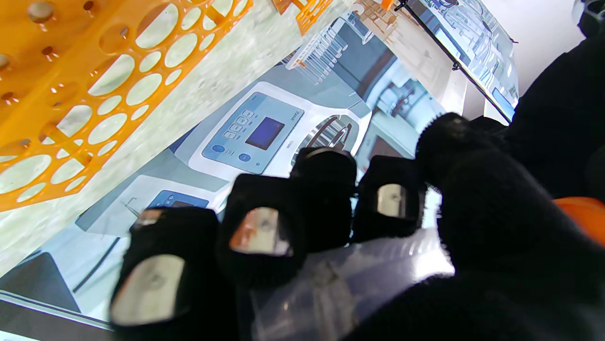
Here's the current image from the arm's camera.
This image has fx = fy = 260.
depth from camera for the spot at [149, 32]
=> Approximately 14.0 centimeters
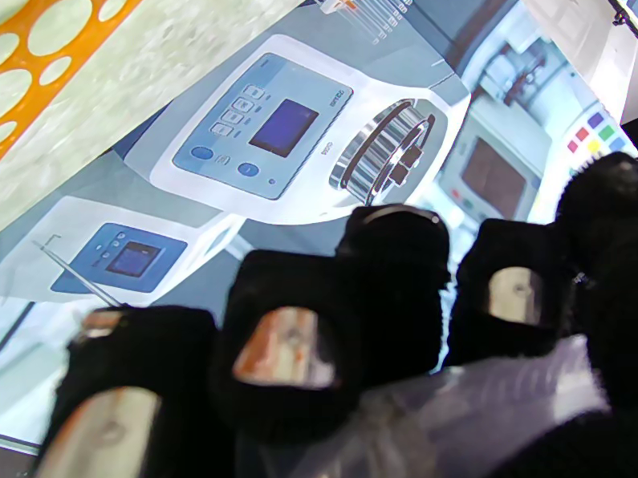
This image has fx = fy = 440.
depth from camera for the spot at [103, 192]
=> Approximately 60.4 centimeters
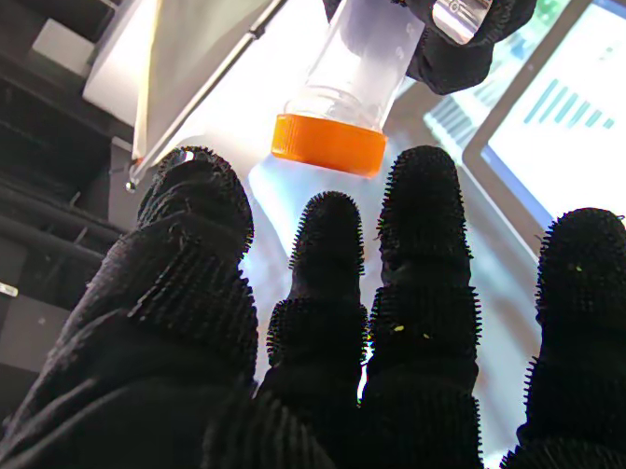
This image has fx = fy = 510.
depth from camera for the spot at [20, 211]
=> Approximately 243.7 centimeters
